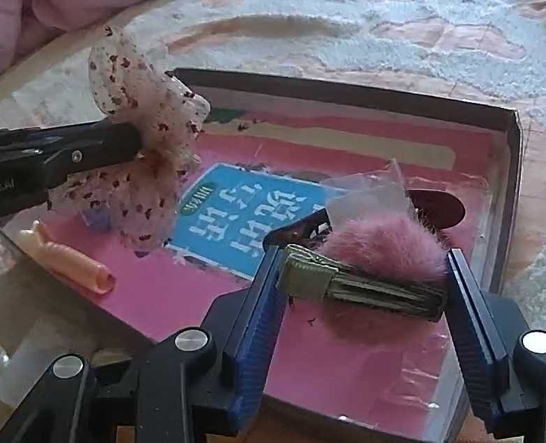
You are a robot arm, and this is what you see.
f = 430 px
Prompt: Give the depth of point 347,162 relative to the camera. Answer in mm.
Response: 291 mm

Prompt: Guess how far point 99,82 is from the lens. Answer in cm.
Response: 19.5 cm

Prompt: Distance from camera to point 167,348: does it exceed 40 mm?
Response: yep

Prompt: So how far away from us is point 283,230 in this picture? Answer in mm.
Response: 212 mm

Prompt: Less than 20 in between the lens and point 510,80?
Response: yep

